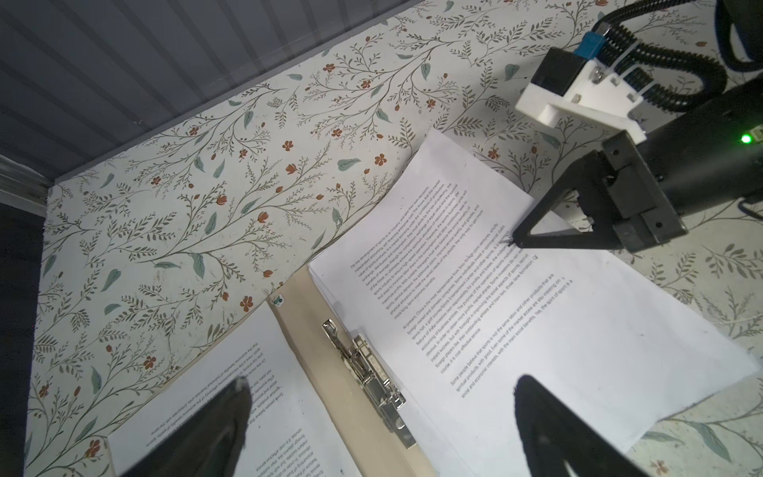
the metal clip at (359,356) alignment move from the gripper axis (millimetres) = 20 left; 129 down
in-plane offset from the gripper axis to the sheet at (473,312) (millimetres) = 95 right; 95 down
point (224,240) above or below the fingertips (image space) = above
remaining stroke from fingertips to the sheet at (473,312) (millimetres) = 148
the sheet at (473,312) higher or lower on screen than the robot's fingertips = higher
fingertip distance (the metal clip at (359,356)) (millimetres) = 182
